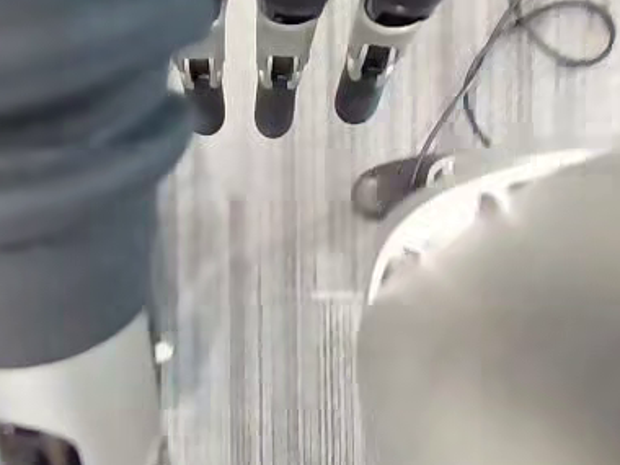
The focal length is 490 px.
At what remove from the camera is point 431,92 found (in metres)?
0.60

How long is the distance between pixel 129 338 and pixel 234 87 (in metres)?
0.62

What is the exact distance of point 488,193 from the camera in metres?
0.15

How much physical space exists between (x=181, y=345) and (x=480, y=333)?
0.59 metres

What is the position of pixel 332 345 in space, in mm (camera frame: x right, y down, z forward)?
(26, 138, 625)

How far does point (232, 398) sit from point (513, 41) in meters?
0.56

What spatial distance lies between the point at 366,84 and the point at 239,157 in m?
0.51

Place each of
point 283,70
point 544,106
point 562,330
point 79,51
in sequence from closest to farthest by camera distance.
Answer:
point 79,51, point 562,330, point 283,70, point 544,106

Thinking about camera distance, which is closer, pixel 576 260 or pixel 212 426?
pixel 576 260

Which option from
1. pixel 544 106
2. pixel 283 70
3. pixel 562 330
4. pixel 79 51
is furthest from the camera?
pixel 544 106

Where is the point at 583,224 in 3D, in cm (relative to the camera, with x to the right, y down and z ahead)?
(6.6, -0.2, 12.8)

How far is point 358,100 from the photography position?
16.9 centimetres

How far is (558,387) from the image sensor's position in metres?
0.11

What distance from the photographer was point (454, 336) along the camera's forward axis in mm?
129

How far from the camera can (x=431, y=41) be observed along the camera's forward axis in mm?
600

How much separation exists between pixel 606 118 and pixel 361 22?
0.55 m

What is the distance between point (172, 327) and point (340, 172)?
309 mm

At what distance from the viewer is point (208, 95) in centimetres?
14.8

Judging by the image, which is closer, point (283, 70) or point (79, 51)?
point (79, 51)

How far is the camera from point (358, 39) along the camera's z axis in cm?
13.4

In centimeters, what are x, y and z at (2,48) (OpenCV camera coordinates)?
(-2.7, -1.6, 3.9)

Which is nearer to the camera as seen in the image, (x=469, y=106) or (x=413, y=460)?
(x=413, y=460)

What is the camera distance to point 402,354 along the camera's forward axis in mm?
142
